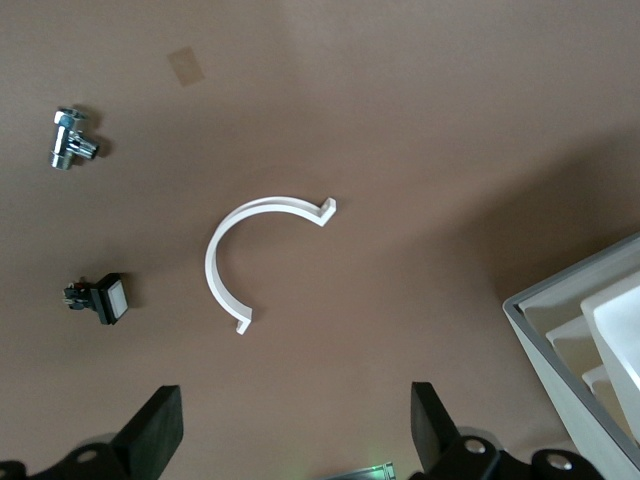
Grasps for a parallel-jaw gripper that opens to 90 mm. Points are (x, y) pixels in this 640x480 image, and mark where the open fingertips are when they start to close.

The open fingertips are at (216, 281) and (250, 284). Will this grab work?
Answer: No

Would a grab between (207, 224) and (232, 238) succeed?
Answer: Yes

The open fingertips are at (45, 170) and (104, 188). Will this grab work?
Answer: No

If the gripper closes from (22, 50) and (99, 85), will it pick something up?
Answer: No

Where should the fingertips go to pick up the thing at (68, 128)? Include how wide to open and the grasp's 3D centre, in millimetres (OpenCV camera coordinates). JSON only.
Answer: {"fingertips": [[47, 131], [110, 155]], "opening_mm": 58, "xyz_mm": [-236, -98, 372]}

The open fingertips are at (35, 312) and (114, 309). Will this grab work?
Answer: No

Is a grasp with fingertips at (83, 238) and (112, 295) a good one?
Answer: No

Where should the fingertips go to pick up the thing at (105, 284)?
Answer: [[58, 291], [134, 302]]

